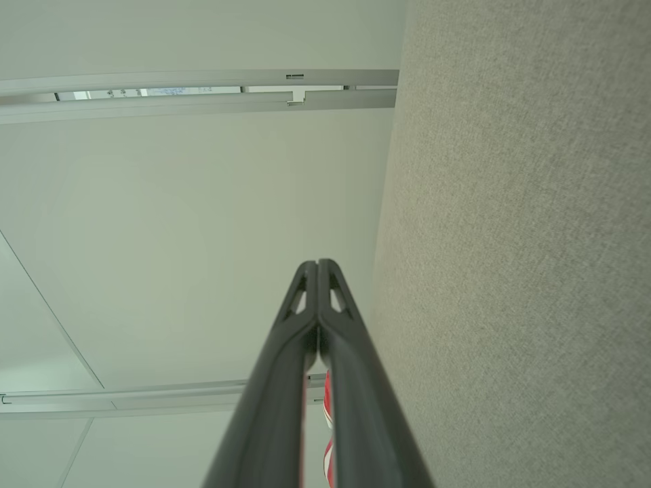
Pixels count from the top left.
Query: What's the depth to the spot at x=35, y=386?
Result: Approximately 1.029 m.
Query: Using depth, how far is the spot at x=138, y=298 from the spot at x=231, y=344?
Result: Approximately 0.317 m.
Query: depth of the spot at x=298, y=199
Result: Approximately 0.817 m.
Query: Pick the nearer of the spot at x=30, y=209 and the spot at x=231, y=344.
Result: The spot at x=30, y=209.
Query: How far is the spot at x=30, y=209 from the spot at x=591, y=348?
Result: Approximately 1.009 m.
Query: Is the spot at x=138, y=298 more distant from the camera than 2.1 m?
Result: No.
Query: Compute the depth of the spot at x=346, y=221 in camera coordinates.
Result: Approximately 0.866 m.
Query: Depth of the spot at x=591, y=348 from the viewer?
Result: Approximately 0.161 m.
